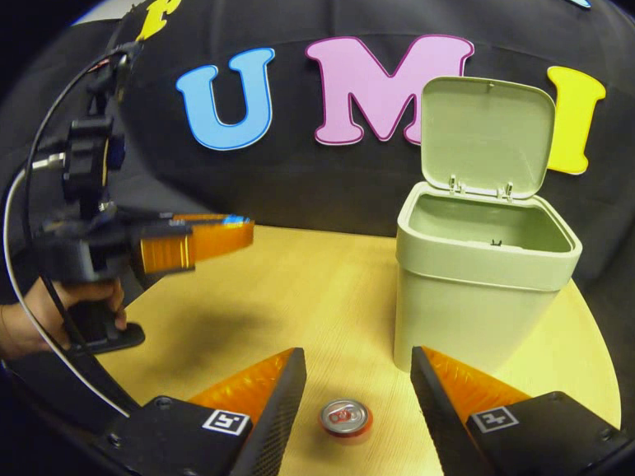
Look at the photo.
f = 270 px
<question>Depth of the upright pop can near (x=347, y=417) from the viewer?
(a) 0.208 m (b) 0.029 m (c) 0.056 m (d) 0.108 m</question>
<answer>(a) 0.208 m</answer>
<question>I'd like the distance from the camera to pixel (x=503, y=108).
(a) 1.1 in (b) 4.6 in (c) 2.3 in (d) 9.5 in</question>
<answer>(d) 9.5 in</answer>
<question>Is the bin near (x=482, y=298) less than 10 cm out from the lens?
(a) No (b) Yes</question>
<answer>(a) No</answer>
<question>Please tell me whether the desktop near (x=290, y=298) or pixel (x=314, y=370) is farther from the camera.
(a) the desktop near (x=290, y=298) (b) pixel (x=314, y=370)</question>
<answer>(a) the desktop near (x=290, y=298)</answer>
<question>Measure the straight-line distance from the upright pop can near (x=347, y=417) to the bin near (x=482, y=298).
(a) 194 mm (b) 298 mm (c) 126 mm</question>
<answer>(a) 194 mm</answer>
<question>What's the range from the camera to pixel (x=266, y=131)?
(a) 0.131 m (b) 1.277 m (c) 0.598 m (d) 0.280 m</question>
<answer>(c) 0.598 m</answer>
